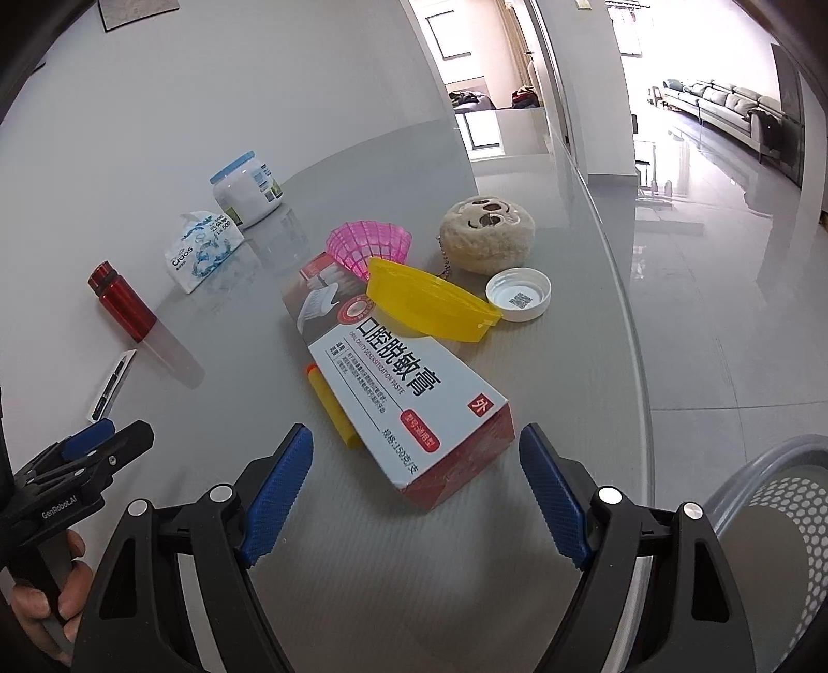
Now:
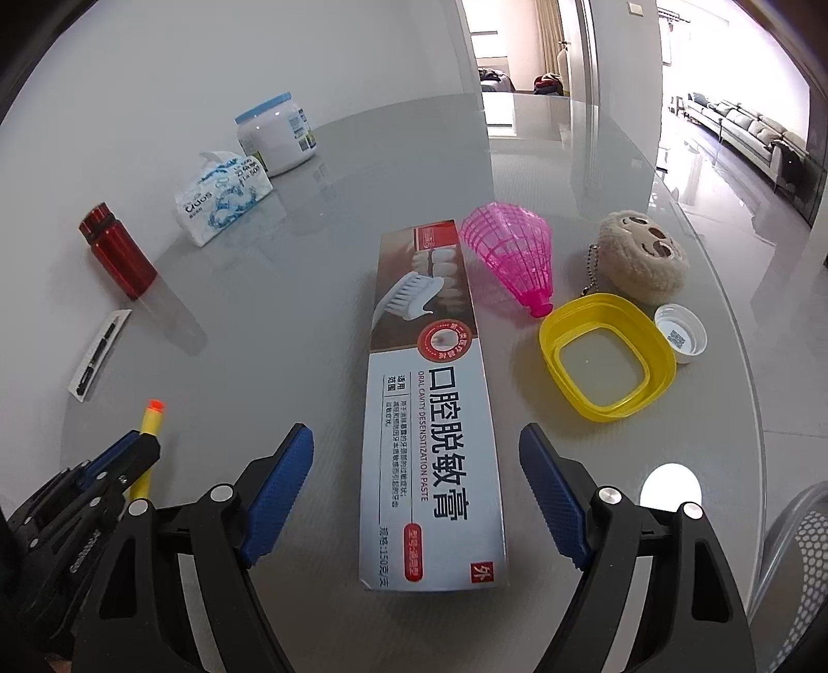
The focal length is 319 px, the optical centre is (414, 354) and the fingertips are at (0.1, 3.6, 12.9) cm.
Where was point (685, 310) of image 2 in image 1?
[533, 271]
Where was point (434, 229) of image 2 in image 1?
[315, 262]
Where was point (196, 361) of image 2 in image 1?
[196, 393]
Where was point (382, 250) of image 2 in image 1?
[283, 294]
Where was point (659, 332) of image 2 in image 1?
[484, 296]
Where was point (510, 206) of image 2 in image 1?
[361, 224]
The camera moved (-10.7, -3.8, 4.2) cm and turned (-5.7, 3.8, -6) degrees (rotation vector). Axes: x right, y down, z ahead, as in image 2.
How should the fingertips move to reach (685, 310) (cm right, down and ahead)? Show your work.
In image 1: (533, 271)
Lens distortion: too large to triangulate
Depth by eye ≈ 15.2 cm
Right of the camera ≈ 17.9 cm
Down from the camera ≈ -2.9 cm
Offset = (right, down, depth) − fingertips = (17.9, -2.9, 15.2) − (0.1, 3.6, 12.9) = (17.8, -6.5, 2.3) cm
If I closed now, would that point be between the fingertips? no
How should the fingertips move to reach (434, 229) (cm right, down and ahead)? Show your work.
In image 1: (315, 262)
Lens distortion: too large to triangulate
Depth by eye ≈ 19.9 cm
Right of the camera ≈ 1.3 cm
Down from the camera ≈ -8.3 cm
Offset = (right, down, depth) − fingertips = (1.3, -8.3, 19.9) − (0.1, 3.6, 12.9) = (1.2, -11.9, 7.0) cm
If I closed now, would that point be between the fingertips? no
